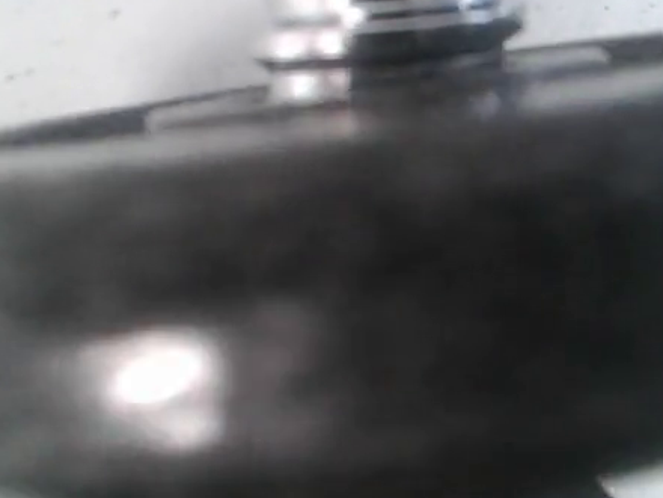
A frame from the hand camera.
(1) What's nearer the camera in this picture, the spot at pixel 187,65 or the spot at pixel 589,17?
Solution: The spot at pixel 187,65
(2) Can you tell how far the spot at pixel 103,62 is from the camera?
Solution: Around 107 millimetres
(3) What's the depth to the spot at pixel 175,27?
Solution: Around 109 millimetres
(4) Tell me how far into the scene the spot at pixel 606,39 sits, measured from the camera.
Solution: Around 136 millimetres
(5) From where this photo was taken, how far away is the spot at pixel 23,85?
Solution: Around 103 millimetres
(6) the depth at the spot at pixel 196,30?
Solution: Around 110 millimetres
(7) How much is the distance from the spot at pixel 589,17 to the spot at pixel 196,30?
Solution: Around 73 millimetres
